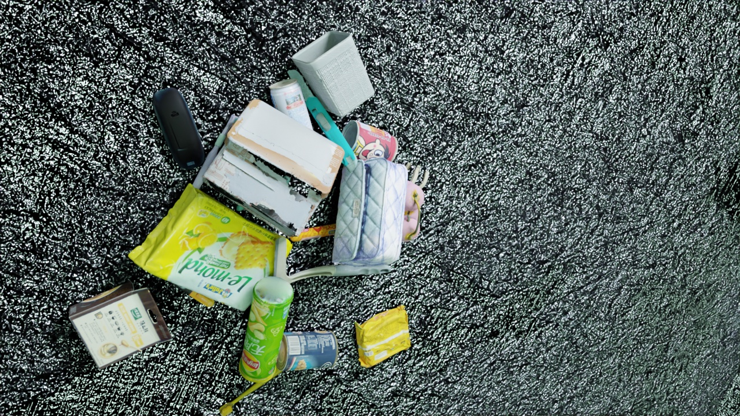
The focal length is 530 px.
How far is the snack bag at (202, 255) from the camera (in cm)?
91.8
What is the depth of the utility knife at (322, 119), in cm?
93.1
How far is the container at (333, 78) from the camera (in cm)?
91.2
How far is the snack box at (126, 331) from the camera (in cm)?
89.4
